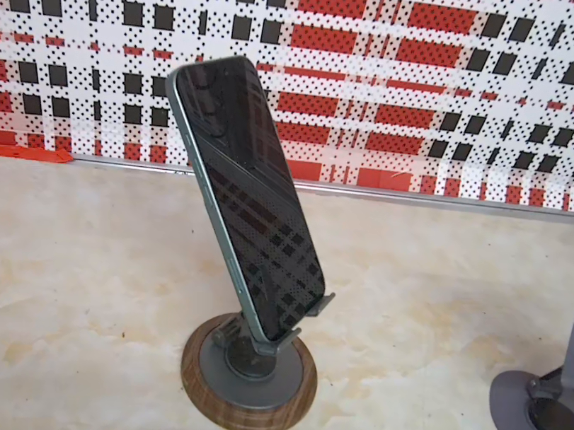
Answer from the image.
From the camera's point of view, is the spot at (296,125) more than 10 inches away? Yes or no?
Yes.
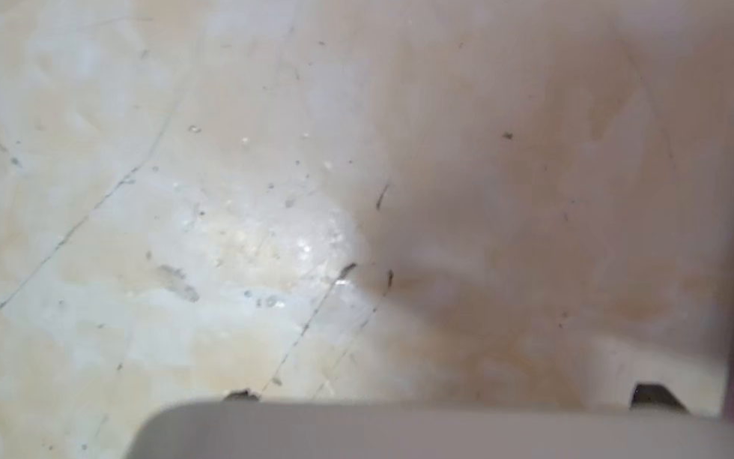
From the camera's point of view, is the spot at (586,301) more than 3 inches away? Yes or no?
Yes.
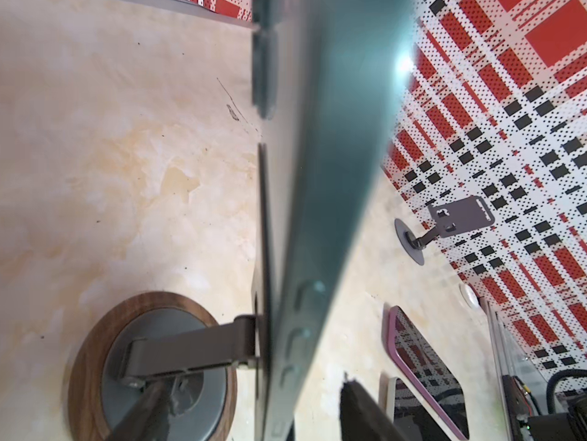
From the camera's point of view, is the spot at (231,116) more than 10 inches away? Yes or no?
Yes.
